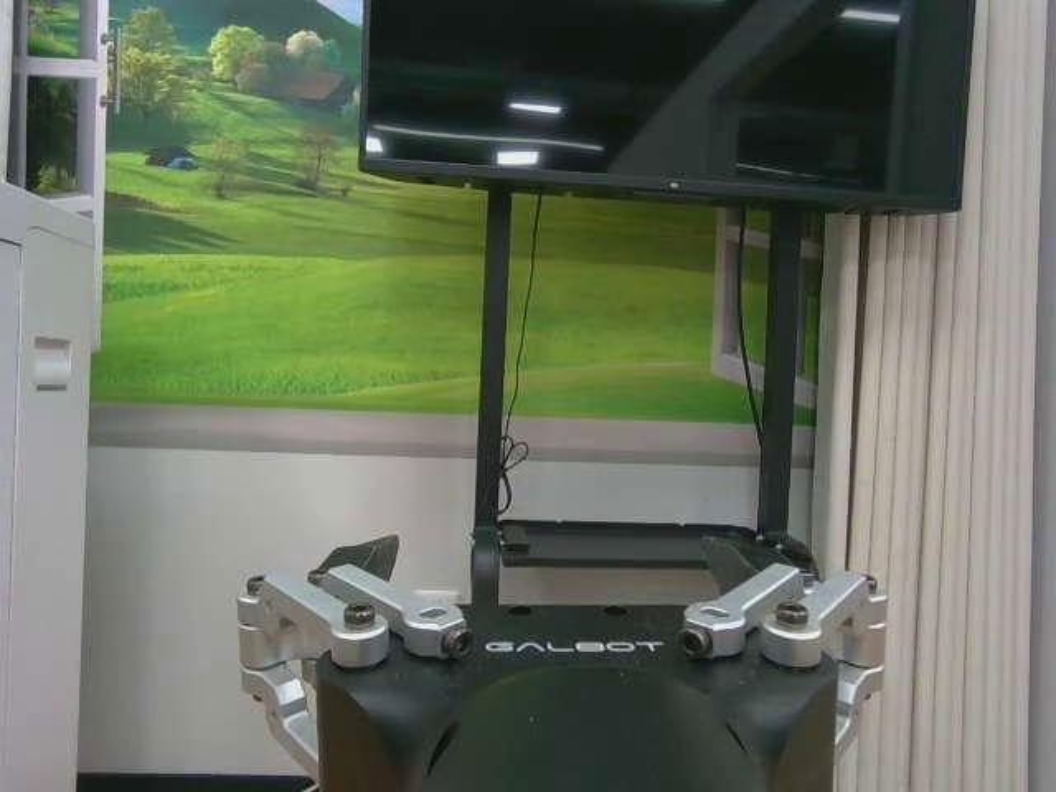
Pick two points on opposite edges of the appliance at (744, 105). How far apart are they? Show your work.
Actual size ≈ 94.8 cm
Edges: (362, 105), (966, 105)
Apparent size = 966 - 362 = 604 px
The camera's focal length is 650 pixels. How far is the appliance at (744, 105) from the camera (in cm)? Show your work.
Depth = focal length · actual size / apparent size = 650 · 94.8 / 604 = 102.0 cm
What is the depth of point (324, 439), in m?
1.23
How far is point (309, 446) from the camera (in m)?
1.22
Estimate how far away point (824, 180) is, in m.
1.01
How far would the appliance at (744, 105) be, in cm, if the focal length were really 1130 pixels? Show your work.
Depth = focal length · actual size / apparent size = 1130 · 94.8 / 604 = 177.4 cm
